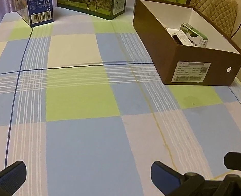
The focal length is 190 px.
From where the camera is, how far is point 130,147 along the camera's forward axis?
33.7cm

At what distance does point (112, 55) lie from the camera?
0.540 m

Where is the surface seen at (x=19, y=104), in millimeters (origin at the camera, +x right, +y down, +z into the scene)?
(-211, 11, 366)

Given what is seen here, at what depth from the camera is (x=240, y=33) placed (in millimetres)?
992

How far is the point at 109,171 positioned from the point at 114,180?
19 mm

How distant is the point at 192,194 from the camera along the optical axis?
0.076m

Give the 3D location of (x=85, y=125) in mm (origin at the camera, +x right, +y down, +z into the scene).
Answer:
(-66, 51, 358)

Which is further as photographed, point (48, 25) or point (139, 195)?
point (48, 25)

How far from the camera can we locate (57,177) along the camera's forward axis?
0.274 meters

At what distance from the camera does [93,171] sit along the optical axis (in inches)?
11.57

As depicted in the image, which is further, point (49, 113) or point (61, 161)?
point (49, 113)

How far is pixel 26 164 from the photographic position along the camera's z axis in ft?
0.911

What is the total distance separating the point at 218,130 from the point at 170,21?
0.491 metres

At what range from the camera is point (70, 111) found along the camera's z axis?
14.75 inches

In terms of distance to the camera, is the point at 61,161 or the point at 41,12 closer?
the point at 61,161

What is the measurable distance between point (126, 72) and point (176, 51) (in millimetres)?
146

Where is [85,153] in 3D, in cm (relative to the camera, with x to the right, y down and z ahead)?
(-5.8, 9.5, 31.4)

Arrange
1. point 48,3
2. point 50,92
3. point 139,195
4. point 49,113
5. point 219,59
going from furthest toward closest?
point 48,3 > point 219,59 > point 50,92 > point 49,113 > point 139,195

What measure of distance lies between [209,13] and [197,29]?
1.214 feet

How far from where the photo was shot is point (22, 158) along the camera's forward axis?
0.931ft

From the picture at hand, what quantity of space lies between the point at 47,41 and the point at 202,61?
44.9cm

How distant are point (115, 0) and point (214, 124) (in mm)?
551

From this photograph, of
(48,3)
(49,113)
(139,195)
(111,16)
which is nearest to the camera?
(139,195)
